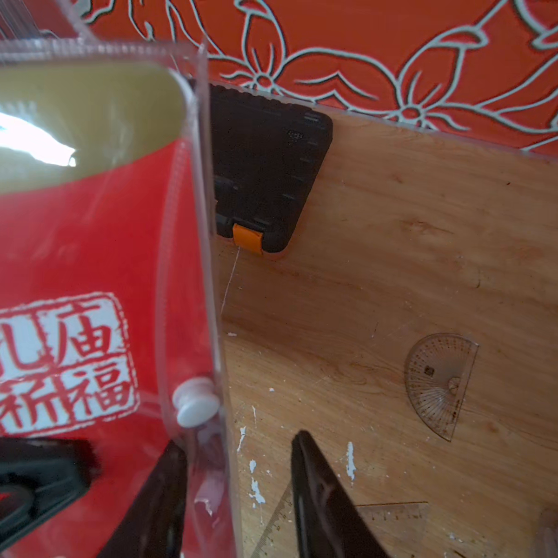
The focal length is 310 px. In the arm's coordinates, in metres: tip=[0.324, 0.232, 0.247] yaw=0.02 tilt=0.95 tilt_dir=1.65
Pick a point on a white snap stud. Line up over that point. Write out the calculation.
White snap stud: at (196, 401)
Spot straight below the gripper: (262, 450)
Error right in the picture ≈ -0.012 m
Error up in the picture ≈ 0.011 m
Picture right, in the arm's axes = (cos(yaw), sin(yaw)) = (cos(0.02), sin(0.02)) = (1.000, 0.020)
Picture up, in the arm's axes = (-sin(yaw), cos(yaw)) = (-0.020, 1.000)
Move = error right · picture right + error up · picture up = -0.012 · (1.000, 0.020) + 0.011 · (-0.020, 1.000) = (-0.012, 0.011) m
Target = tip + move = (0.324, 0.232) + (-0.012, 0.011) = (0.312, 0.243) m
Distance to move = √((-0.012)² + 0.011²) = 0.016 m
Already lined up (within 0.02 m)? 0.016 < 0.02, so yes
